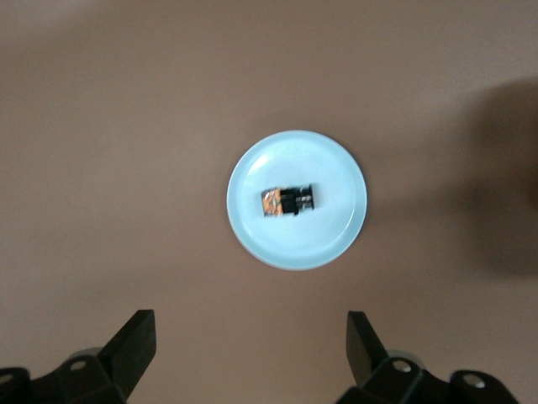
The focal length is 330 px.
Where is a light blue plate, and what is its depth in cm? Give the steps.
Pixel: (305, 240)
Opposite edges: (227, 200), (366, 200)
Size in pixels = 366 - 227 = 139 px
Real size ≈ 18.5 cm
Distance = focal length · real size / size in pixels = 330 · 18.5 / 139 = 43.9 cm
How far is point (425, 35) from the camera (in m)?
0.400
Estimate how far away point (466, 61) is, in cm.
40.0
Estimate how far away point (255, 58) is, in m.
0.426
